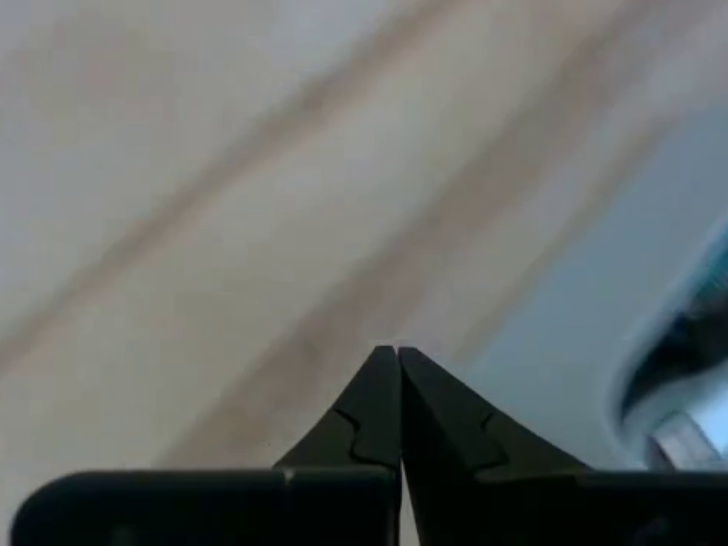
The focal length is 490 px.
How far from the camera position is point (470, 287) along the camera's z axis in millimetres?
159

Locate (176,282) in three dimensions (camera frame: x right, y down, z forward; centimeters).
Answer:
(-4.9, 0.3, 12.5)

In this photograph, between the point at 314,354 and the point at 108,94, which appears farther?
the point at 314,354

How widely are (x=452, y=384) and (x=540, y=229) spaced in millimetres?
101

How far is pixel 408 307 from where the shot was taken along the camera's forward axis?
0.151 meters

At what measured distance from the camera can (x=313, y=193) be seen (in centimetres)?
13.9

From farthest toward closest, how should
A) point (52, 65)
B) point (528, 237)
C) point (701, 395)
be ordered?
point (528, 237) > point (701, 395) > point (52, 65)

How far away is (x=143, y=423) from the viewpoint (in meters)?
0.123

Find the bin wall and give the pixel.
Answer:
[618, 304]

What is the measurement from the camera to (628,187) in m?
0.182

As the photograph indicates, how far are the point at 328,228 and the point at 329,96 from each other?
0.038 metres

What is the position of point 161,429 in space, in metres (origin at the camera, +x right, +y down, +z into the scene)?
(-0.053, 0.041, 0.125)

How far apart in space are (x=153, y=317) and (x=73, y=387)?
25 mm

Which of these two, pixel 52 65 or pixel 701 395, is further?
pixel 701 395

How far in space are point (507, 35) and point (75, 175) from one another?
13.7cm

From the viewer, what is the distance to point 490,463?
0.060m

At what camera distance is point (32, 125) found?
0.112 m

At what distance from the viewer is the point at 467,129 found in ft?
0.518
